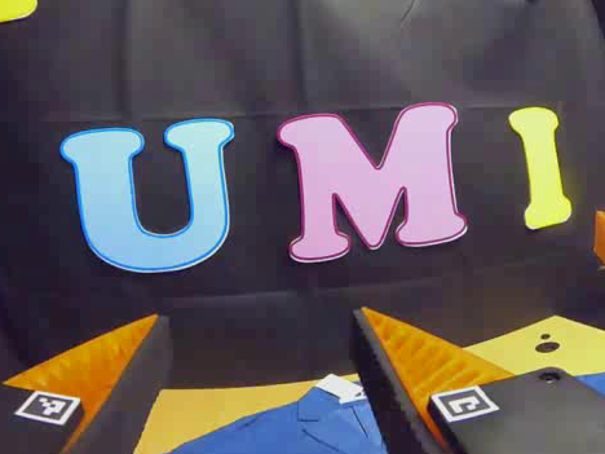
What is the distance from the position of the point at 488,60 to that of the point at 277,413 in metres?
1.04

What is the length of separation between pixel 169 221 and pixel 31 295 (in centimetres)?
40.2

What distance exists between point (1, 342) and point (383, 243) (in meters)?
0.94

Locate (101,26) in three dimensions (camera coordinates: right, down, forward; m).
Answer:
(-0.433, -0.475, 0.712)

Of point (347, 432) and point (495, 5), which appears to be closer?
point (347, 432)

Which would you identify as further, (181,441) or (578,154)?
(578,154)

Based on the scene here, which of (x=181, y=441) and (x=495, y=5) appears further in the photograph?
(x=495, y=5)

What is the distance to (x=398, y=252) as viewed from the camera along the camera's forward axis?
873 mm

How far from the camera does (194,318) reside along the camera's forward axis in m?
0.84

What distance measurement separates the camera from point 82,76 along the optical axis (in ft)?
2.37

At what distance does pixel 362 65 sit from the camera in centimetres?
84.8

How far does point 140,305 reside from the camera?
2.699 ft

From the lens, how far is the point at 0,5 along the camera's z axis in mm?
654

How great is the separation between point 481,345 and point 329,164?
65.0 centimetres

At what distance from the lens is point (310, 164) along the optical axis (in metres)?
0.81

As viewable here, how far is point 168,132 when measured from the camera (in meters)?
0.76

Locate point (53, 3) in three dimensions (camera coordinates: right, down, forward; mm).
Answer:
(-566, -552, 681)

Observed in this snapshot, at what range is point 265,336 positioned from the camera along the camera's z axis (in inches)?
34.26

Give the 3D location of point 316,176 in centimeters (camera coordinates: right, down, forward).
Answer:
(2.7, -11.2, 81.4)

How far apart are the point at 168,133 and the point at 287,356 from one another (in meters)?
0.60

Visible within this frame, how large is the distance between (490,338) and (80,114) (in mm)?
1140
